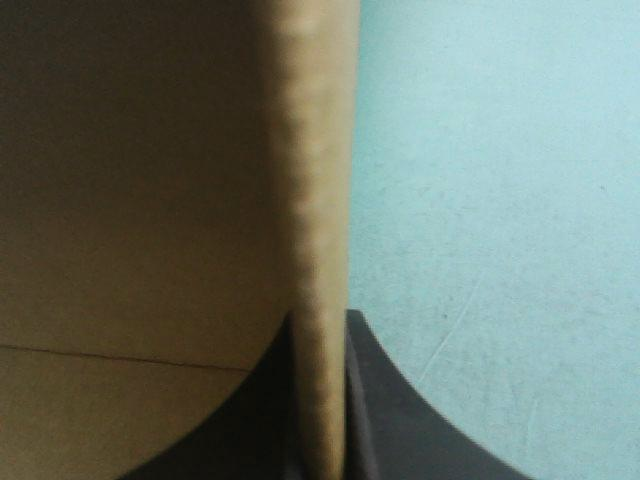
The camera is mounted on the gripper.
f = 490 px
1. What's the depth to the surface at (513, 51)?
12.9 in
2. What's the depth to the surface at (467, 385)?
8.2 in
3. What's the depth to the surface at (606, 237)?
9.7 in
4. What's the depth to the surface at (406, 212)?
10.2 in
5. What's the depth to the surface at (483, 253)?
9.6 in
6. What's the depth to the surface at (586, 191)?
10.3 in
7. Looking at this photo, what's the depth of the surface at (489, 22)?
13.6 in
